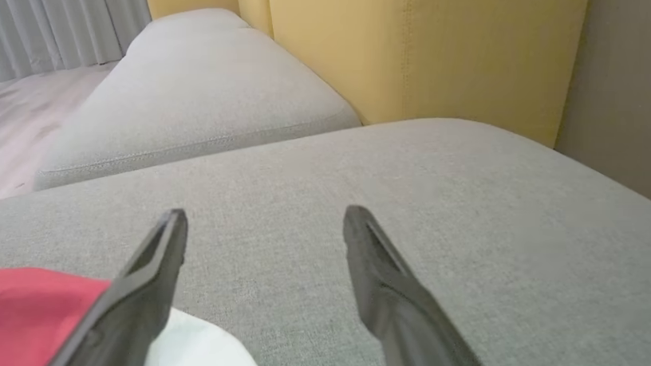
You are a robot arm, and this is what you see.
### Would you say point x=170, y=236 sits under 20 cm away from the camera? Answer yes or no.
Yes

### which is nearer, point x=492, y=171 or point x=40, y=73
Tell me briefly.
Looks like point x=492, y=171.

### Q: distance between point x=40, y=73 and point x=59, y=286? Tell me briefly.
Best guess: 383.3 cm.

